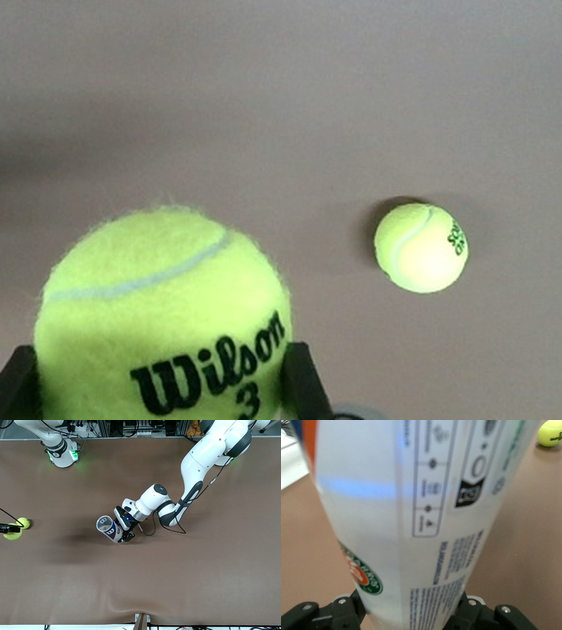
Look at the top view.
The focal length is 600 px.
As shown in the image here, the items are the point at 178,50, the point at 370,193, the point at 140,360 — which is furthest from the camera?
the point at 370,193

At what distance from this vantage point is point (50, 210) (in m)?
0.471

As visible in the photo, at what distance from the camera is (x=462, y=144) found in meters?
0.482

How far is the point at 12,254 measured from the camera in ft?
1.591

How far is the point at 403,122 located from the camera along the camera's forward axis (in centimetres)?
46.9

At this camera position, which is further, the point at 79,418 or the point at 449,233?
the point at 449,233

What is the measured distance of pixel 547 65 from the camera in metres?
0.460

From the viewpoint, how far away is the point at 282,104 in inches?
17.81

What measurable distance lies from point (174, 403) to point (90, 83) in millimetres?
353

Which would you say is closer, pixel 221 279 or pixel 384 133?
pixel 221 279

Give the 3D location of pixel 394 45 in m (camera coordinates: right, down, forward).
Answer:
(0.082, -0.121, 0.441)

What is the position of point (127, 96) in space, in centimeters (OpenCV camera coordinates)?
(-11.5, -8.5, 43.6)

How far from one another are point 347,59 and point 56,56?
0.215 metres

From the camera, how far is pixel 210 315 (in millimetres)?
129

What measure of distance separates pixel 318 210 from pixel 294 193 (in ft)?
0.081

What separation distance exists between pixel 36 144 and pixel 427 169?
30.8cm

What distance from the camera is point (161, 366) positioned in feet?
0.404

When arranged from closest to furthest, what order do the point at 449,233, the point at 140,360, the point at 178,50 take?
the point at 140,360 < the point at 178,50 < the point at 449,233

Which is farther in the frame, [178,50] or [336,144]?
[336,144]

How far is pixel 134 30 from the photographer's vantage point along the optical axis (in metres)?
0.415

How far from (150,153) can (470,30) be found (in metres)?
0.253

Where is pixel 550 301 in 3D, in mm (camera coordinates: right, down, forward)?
(229, 77, 557)

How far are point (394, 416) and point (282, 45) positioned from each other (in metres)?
0.370
